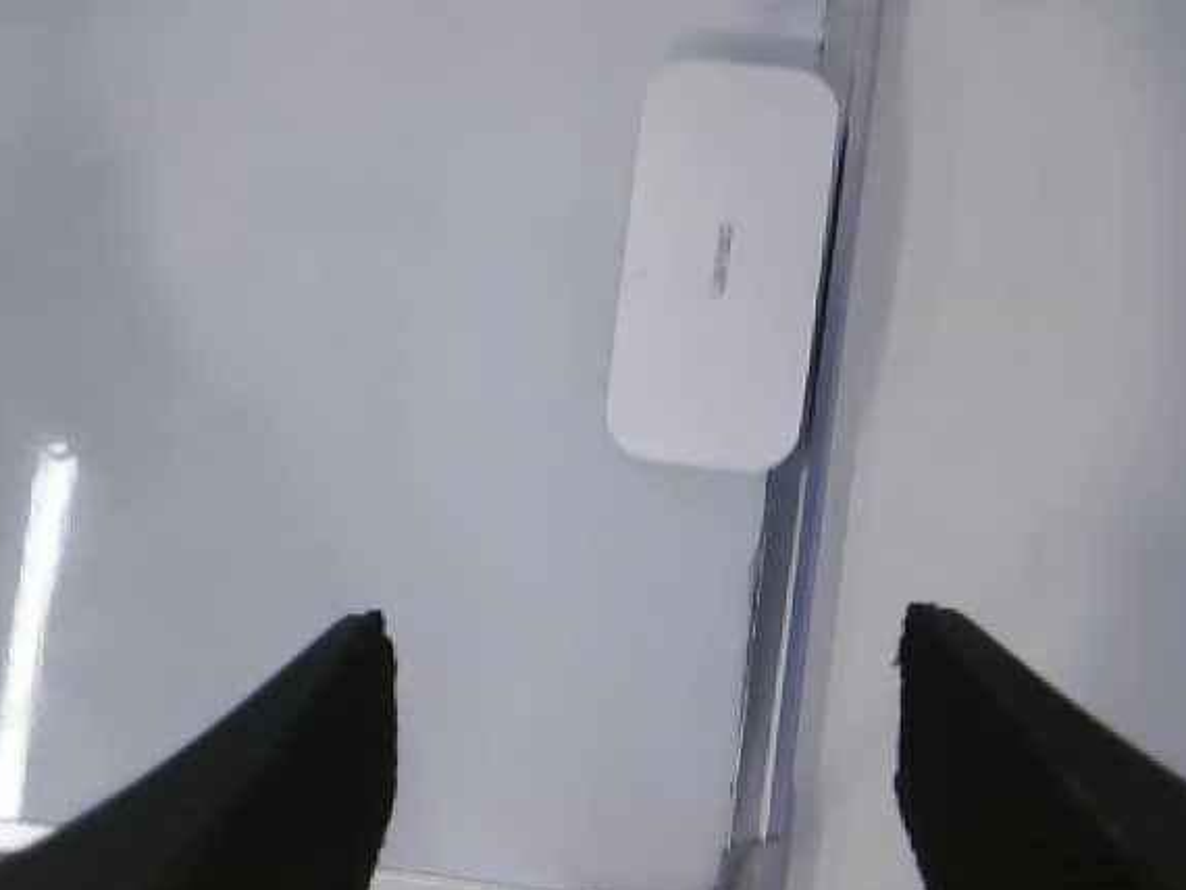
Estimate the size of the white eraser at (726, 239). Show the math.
Physical span ≈ 12.6 cm
Opposite edges: (698, 464), (748, 66)
Span in the image = √((748 - 698)² + (464 - 66)²) = 401 px
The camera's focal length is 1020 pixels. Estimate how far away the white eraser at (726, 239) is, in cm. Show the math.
Depth = focal length · physical span / span in the image = 1020 · 12.6 / 401 = 32.0 cm
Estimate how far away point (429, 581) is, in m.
0.355
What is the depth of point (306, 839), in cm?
9.2
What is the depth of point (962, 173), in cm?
35.7
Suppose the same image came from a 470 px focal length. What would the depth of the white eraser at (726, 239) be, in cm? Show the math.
Depth = focal length · physical span / span in the image = 470 · 12.6 / 401 = 14.8 cm
